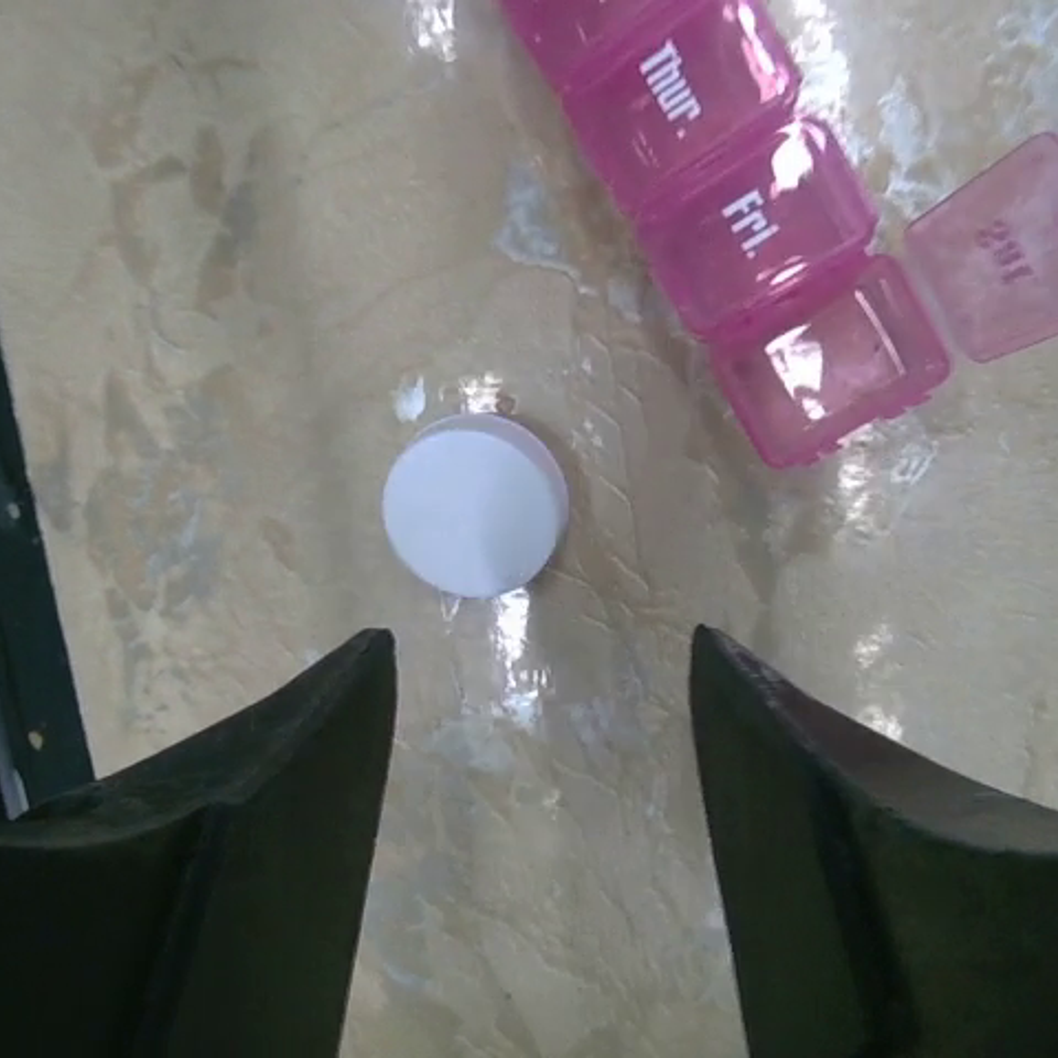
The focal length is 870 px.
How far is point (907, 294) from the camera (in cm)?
15.8
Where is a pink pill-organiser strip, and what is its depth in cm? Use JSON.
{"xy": [752, 210], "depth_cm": 15.9}
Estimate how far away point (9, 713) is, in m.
0.255
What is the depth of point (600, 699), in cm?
20.3
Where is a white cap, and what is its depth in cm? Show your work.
Location: (477, 490)
Opposite edges: (412, 570), (541, 441)
Size in pixels = √((541 − 412)² + (570 − 441)²) = 182 px
Actual size ≈ 3.9 cm
Depth = focal length × actual size / size in pixels = 870 × 3.9 / 182 = 18.6 cm
